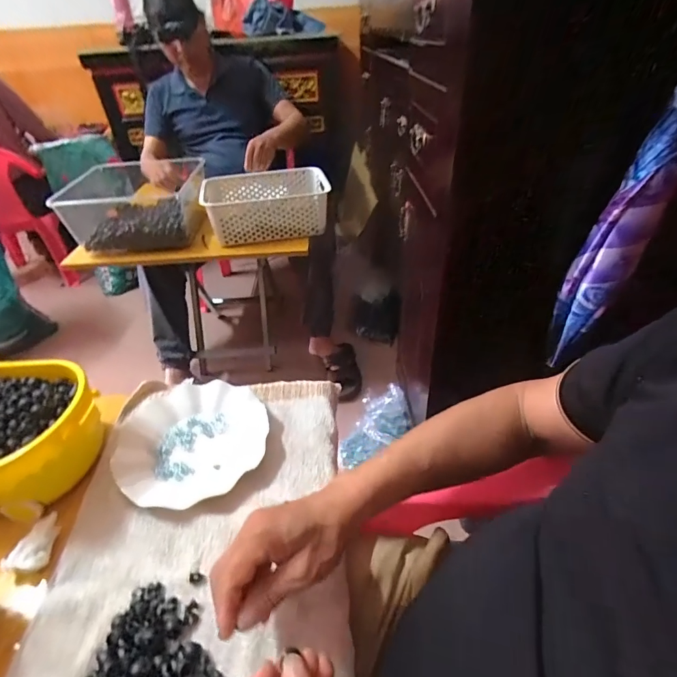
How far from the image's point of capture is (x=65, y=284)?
6.324ft

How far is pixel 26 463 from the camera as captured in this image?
407 millimetres

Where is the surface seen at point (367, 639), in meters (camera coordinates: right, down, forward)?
(0.028, 0.294, 0.393)

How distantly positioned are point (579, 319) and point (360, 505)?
19.04 inches

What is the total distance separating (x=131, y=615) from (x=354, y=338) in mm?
1257

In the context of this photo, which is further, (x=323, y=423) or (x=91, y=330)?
(x=91, y=330)

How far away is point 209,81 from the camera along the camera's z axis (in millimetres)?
1382

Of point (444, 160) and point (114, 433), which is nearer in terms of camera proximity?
point (114, 433)

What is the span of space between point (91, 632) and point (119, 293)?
1.724 metres

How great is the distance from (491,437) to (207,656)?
0.322 meters

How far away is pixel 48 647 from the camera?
1.147 ft

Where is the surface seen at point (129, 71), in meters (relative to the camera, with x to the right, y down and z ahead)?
(-0.842, -1.073, 1.618)

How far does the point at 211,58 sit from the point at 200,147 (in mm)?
282

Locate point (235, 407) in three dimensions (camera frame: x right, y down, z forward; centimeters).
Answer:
(-14.3, 9.6, 55.5)

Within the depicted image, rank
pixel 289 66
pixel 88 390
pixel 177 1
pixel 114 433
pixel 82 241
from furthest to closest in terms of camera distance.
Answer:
1. pixel 289 66
2. pixel 177 1
3. pixel 82 241
4. pixel 114 433
5. pixel 88 390

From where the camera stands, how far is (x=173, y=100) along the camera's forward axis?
1.402 metres

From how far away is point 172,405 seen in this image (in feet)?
1.823

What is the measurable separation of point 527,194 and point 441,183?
17.2 cm

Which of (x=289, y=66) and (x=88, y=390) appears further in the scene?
(x=289, y=66)

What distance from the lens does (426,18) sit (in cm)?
58.9

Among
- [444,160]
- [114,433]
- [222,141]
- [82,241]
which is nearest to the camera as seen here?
[114,433]

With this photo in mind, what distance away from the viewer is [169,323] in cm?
128.8

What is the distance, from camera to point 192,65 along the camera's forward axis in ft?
4.339
